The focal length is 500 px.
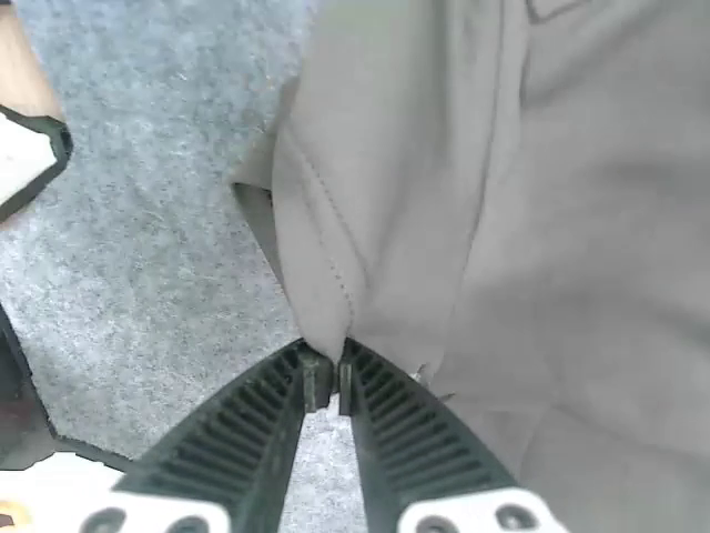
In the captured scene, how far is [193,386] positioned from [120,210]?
0.085m

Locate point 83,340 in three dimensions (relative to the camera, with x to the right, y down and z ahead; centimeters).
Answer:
(-11.9, 3.1, 21.3)

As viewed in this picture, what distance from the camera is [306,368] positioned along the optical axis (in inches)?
4.63

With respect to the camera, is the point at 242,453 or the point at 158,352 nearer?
the point at 242,453

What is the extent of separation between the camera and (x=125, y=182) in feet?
0.593

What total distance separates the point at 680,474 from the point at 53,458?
28.9 centimetres

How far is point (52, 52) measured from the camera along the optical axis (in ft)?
0.521

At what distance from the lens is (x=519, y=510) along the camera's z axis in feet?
0.247

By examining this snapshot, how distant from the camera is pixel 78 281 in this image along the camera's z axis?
199 millimetres

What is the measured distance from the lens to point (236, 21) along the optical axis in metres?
0.156

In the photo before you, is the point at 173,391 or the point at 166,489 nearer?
the point at 166,489

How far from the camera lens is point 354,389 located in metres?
0.113

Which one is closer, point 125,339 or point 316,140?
point 316,140

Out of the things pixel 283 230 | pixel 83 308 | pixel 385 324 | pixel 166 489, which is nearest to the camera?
pixel 166 489

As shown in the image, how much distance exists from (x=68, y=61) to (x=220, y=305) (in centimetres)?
9.9

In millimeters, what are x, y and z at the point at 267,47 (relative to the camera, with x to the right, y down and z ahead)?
(-31, -70, 159)

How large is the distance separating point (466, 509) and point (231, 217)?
0.140m

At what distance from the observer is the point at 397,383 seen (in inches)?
4.33

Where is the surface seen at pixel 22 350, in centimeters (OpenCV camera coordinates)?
(-14.7, 3.6, 21.5)

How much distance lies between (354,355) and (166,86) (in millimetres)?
111

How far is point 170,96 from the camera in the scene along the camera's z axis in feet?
0.546

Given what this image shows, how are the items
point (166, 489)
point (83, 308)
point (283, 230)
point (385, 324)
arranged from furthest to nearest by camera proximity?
point (83, 308), point (385, 324), point (283, 230), point (166, 489)

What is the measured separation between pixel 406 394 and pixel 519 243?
93 millimetres
